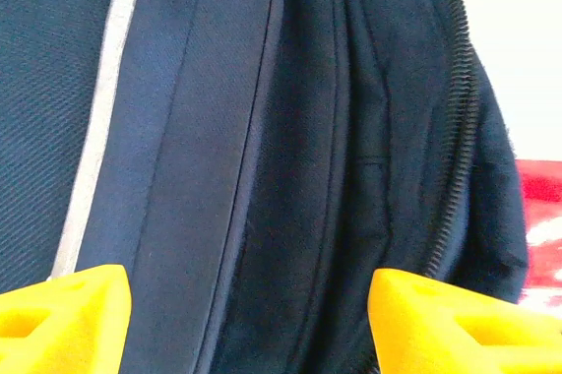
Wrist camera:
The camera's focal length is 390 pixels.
> Is the gripper located left or right of the zipper near <462, 123> in the camera view?
Left
> Keeping the limp navy blue fabric backpack near <279, 130> where it is, which way must the zipper near <462, 123> be moved to reach it, right or left?
Left
> Hey, if I nudge the gripper 130 mm forward, are the fingertips going to end up past the limp navy blue fabric backpack near <279, 130>?
Yes
> Can you tell me whether moving the gripper 10 mm forward would leave its fingertips short of the zipper near <462, 123>?
Yes
